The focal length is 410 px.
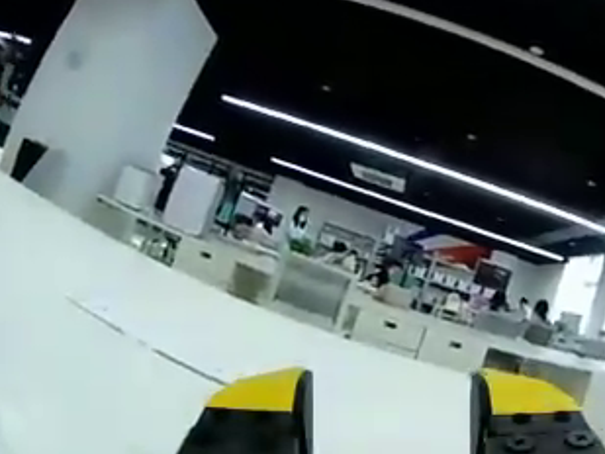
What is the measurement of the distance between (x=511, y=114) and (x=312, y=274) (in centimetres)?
243.4

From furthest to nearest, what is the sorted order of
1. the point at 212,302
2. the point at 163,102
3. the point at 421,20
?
1. the point at 163,102
2. the point at 421,20
3. the point at 212,302

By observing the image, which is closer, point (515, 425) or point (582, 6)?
point (515, 425)

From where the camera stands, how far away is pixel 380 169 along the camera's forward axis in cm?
466.1

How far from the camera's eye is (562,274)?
4.43m

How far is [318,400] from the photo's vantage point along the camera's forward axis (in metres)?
0.54

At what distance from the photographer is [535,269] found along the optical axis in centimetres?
445.1

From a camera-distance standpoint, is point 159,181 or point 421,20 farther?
point 159,181

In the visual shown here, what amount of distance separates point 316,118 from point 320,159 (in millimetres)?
483

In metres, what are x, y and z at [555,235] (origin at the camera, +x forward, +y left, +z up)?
(4.346, -3.029, -0.150)

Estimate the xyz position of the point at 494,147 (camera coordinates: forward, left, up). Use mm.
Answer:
(3973, -2008, 834)

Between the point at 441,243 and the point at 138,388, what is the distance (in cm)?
460.8

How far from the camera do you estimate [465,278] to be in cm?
449.8

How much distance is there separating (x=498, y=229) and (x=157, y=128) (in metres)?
3.84

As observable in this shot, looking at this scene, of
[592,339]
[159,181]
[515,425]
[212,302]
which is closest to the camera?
[515,425]

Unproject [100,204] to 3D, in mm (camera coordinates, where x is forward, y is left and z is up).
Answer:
(3033, 1630, 147)

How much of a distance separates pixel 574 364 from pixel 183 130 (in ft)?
16.21

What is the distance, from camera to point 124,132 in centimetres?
313.9

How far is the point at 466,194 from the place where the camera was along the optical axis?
4485mm

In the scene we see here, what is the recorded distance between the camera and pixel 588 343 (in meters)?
4.07

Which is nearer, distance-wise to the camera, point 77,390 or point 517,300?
point 77,390

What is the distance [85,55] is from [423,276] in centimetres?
421.4

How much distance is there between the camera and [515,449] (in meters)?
0.07
